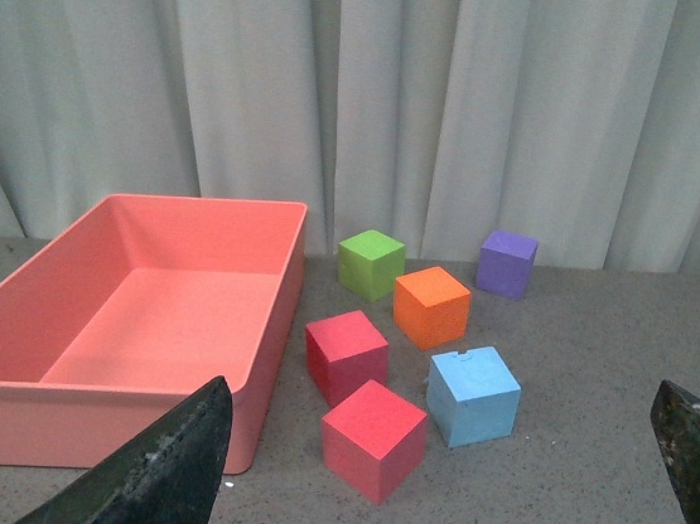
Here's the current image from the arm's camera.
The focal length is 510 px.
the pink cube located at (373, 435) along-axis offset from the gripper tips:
20 centimetres
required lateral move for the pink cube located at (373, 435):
left
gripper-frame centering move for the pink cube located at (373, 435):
2 centimetres left, 21 centimetres down
